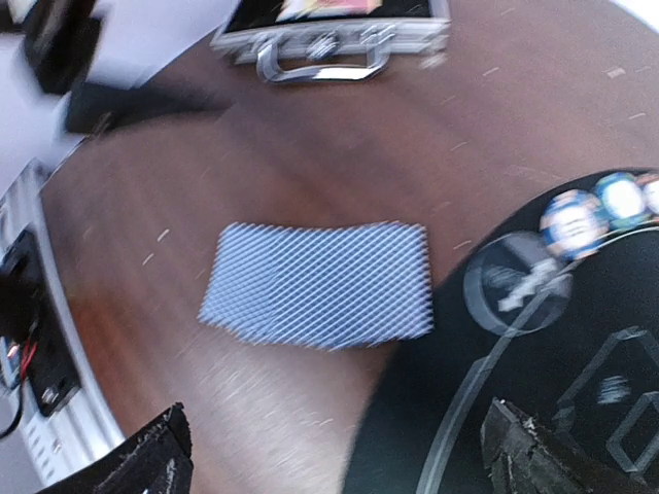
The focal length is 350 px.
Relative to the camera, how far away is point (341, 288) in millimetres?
202

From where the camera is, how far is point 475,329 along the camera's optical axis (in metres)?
0.185

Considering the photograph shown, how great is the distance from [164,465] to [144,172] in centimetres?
26.3

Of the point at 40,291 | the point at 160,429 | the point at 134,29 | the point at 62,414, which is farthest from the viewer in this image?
the point at 134,29

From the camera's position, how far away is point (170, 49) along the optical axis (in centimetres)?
32.5

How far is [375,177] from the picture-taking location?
0.760 ft

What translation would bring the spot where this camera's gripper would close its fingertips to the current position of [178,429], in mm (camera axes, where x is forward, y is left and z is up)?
(-7, 47, 0)

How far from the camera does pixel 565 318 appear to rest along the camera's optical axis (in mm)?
176

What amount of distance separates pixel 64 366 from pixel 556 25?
1.823 ft

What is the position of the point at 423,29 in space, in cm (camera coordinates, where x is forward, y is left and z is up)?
(24.3, -7.3, 17.6)

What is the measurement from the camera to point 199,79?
30.3 cm

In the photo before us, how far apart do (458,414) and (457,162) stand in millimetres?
162

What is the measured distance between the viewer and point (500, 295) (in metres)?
0.184

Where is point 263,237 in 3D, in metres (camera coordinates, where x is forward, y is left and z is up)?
(0.221, 0.046, 0.004)

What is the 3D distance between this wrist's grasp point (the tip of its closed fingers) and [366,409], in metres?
0.099

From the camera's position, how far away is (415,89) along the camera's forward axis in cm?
25.3

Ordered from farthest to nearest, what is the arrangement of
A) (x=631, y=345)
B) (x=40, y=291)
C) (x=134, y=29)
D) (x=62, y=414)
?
(x=134, y=29)
(x=40, y=291)
(x=62, y=414)
(x=631, y=345)

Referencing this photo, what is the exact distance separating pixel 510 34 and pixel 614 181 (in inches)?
6.97

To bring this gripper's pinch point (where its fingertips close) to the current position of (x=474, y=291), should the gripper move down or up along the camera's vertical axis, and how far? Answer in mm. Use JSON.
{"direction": "up", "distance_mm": 27}

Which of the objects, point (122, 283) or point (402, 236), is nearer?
point (402, 236)

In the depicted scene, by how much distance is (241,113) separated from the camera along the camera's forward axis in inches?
10.78

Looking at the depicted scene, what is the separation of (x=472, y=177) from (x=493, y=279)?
0.239 ft

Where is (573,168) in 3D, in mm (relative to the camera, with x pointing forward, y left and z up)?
(209, -173, 55)

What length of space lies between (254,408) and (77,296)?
18.8 cm

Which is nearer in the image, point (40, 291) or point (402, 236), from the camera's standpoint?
point (402, 236)

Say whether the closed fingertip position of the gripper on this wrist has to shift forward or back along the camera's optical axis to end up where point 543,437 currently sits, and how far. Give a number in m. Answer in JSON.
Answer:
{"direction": "back", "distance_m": 0.027}

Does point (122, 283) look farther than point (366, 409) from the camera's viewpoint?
Yes
